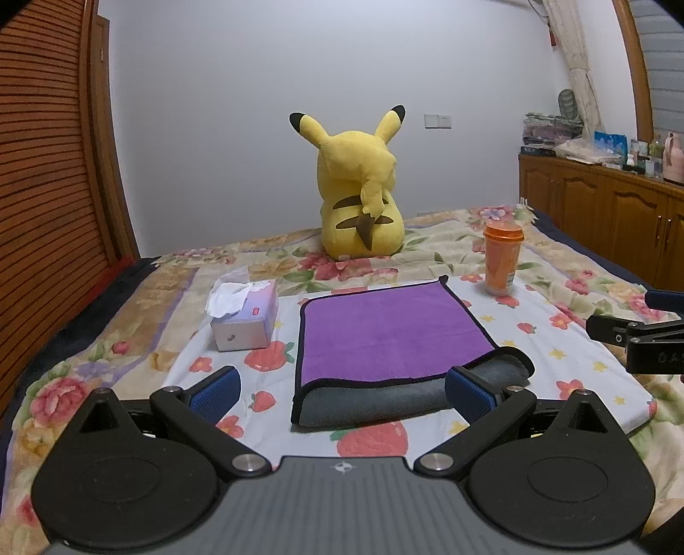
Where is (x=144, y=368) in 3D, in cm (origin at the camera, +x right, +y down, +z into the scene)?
(-34.4, 12.7, 45.6)

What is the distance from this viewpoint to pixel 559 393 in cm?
32.5

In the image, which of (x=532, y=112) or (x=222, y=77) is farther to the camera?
(x=532, y=112)

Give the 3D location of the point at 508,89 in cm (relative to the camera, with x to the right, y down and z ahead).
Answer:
(105.1, -132.6, 153.6)

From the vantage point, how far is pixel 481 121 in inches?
64.68

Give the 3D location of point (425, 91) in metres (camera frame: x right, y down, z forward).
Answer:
(0.471, -1.199, 1.557)

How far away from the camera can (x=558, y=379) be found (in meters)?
0.347

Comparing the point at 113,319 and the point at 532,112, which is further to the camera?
the point at 532,112

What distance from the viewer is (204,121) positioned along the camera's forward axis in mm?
1498

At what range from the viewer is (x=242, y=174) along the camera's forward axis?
1668mm

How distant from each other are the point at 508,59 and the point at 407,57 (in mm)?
713

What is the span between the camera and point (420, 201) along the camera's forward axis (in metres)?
1.856

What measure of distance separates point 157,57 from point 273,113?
2.927 feet

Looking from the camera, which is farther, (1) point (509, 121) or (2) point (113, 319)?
(1) point (509, 121)

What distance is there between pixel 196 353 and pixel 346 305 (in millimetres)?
283

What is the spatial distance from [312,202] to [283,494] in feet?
6.020

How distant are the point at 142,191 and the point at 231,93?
803mm

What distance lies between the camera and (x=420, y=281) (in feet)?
2.308

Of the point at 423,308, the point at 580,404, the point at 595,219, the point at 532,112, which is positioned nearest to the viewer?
the point at 580,404

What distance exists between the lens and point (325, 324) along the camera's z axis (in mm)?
534

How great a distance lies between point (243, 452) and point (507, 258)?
0.583m

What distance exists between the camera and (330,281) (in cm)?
74.8

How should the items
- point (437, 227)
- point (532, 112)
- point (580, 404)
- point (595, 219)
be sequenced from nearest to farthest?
point (580, 404), point (437, 227), point (595, 219), point (532, 112)
